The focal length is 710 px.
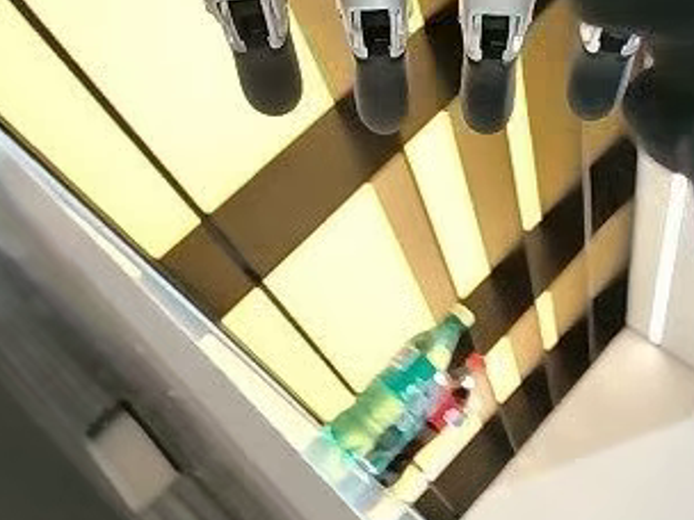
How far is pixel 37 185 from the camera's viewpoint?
39.9 cm

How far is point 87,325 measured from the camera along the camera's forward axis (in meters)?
0.339

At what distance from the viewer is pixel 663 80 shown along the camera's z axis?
0.066m

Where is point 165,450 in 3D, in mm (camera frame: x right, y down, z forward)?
(-74, 78, 300)

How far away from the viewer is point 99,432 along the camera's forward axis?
31.5cm

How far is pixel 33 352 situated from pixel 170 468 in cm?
9.8

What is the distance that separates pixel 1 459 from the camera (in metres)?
0.327

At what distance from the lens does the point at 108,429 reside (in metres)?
0.314

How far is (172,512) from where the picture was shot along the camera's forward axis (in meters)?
0.290

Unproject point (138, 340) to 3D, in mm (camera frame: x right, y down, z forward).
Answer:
(-90, 36, 323)

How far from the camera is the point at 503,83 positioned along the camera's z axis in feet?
0.568

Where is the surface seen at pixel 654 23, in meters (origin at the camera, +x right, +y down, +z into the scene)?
(0.027, -0.021, 0.062)

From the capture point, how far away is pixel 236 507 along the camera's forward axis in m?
0.278
